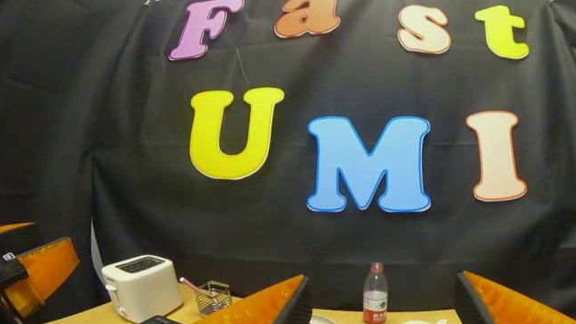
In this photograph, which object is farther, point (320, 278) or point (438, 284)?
point (320, 278)

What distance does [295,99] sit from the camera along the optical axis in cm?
87.5

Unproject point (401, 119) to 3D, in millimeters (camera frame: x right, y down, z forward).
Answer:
(320, -140, 767)

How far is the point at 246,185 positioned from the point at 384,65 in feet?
1.959

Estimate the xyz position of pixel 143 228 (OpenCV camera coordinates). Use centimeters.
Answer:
(-54.8, 25.9, 92.9)

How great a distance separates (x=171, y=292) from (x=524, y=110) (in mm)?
1197

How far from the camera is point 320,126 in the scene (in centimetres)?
83.7

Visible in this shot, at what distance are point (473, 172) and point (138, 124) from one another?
45.35 inches

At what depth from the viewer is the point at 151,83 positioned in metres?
1.009

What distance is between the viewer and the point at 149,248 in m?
0.916

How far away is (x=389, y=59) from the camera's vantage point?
807 mm

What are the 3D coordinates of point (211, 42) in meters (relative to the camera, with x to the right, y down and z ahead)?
(-0.334, -0.512, 1.020)

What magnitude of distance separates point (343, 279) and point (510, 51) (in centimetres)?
99.3

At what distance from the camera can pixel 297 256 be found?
80.1 cm

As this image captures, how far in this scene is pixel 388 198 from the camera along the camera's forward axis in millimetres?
747

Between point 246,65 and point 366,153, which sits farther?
point 246,65

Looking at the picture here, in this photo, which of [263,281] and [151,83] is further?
[151,83]

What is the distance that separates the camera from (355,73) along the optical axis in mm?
833

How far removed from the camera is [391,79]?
79.5 centimetres

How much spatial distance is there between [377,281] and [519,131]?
63.2 cm

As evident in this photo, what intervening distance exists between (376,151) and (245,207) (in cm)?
43.5
